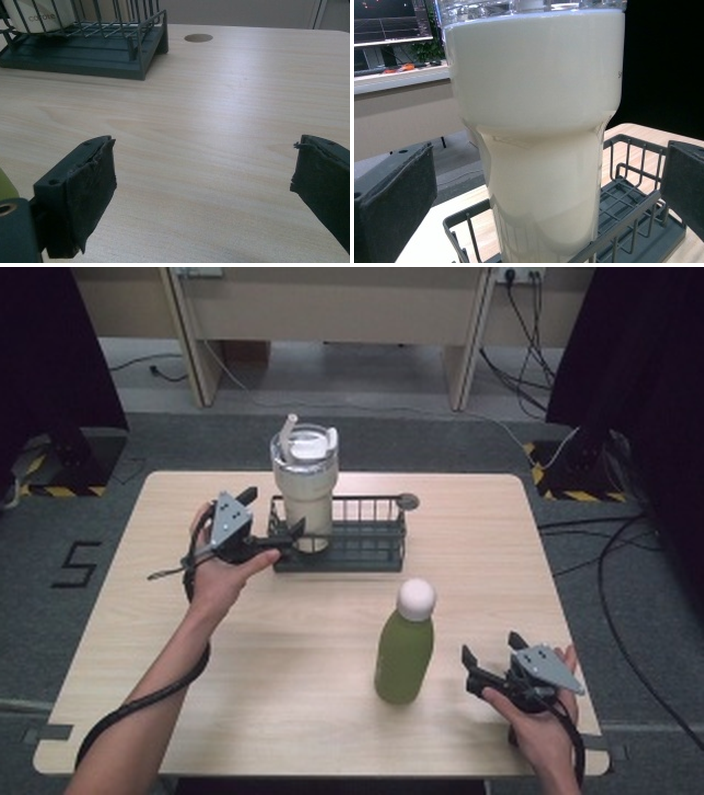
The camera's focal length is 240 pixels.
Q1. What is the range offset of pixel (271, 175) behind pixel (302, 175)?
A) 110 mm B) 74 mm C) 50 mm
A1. B

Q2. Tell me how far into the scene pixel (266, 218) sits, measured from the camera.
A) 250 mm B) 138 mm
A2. B

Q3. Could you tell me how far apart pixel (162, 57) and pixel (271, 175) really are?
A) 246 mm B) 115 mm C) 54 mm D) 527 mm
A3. A

